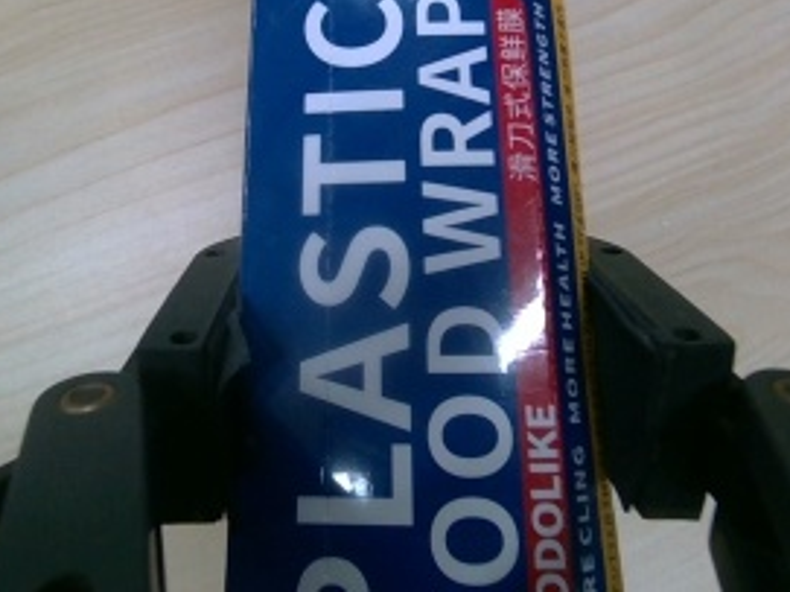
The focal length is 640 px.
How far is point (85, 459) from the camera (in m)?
0.059
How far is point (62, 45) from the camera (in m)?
0.194
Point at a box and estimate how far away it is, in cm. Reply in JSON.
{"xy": [421, 485], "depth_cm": 7.8}
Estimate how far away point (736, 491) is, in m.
0.068
